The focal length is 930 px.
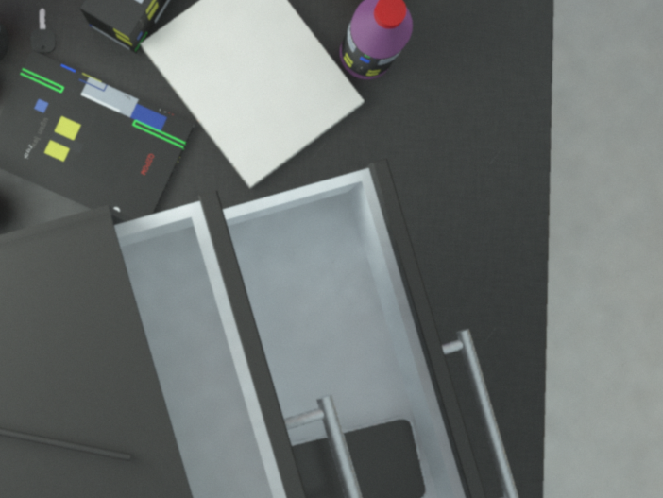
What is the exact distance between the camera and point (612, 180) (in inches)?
79.03

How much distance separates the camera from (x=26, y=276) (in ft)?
1.787

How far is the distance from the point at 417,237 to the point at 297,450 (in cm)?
35.5

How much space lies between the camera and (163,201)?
1.033 m

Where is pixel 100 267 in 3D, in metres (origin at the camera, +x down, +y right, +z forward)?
(0.011, -0.136, 0.549)

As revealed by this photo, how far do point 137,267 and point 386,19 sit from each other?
1.239 feet

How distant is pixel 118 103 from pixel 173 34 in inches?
3.80

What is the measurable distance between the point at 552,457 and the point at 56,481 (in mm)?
1593

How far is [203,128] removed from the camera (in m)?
1.038

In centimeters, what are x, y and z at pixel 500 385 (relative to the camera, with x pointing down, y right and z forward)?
(15.5, 19.3, 106.5)

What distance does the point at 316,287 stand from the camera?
2.621 feet

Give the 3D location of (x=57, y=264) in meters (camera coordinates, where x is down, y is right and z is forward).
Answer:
(0.009, -0.161, 0.547)

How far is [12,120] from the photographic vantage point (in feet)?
3.297

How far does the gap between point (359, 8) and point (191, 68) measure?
0.671 feet

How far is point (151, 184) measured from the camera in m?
1.018

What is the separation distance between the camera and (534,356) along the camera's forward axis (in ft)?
3.510

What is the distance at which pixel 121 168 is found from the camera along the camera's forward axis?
1.015m
